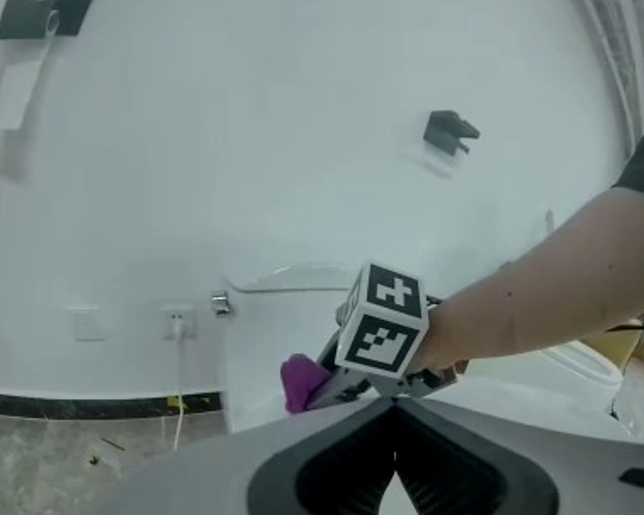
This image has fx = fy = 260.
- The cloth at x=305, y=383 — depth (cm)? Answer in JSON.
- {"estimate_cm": 29}
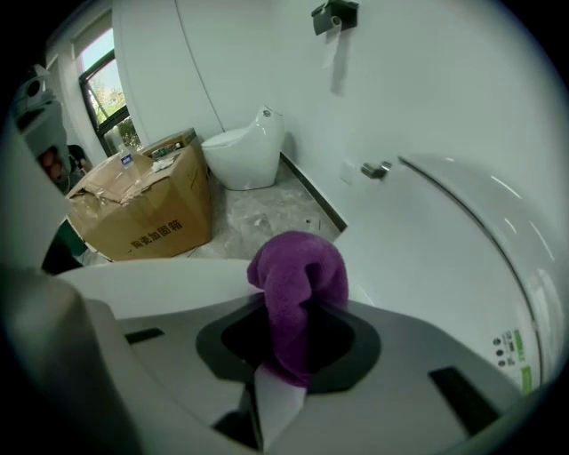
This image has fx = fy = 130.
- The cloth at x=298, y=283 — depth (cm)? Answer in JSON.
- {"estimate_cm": 8}
